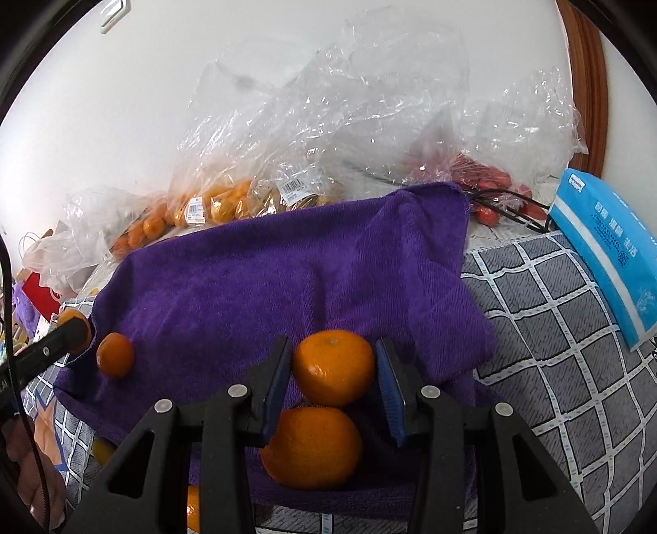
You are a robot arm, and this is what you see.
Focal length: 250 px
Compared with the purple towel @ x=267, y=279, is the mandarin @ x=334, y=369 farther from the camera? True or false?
False.
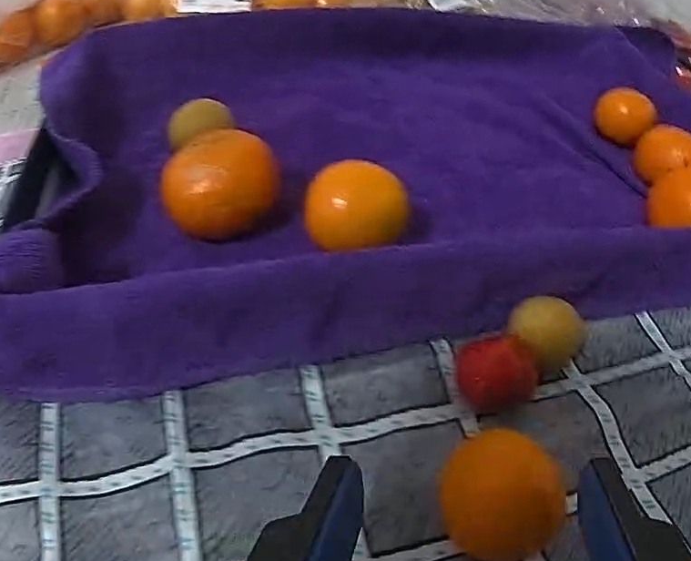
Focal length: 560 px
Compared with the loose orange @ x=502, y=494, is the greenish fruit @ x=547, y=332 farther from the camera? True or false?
True.
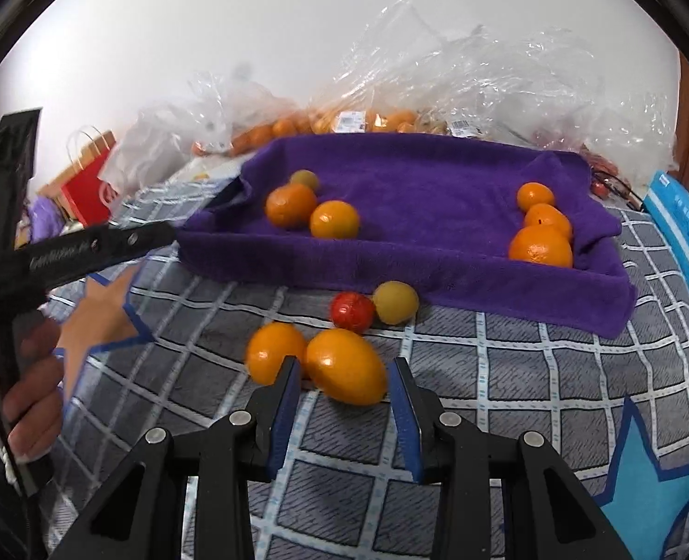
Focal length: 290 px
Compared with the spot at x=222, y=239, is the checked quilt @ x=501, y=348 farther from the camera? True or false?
False.
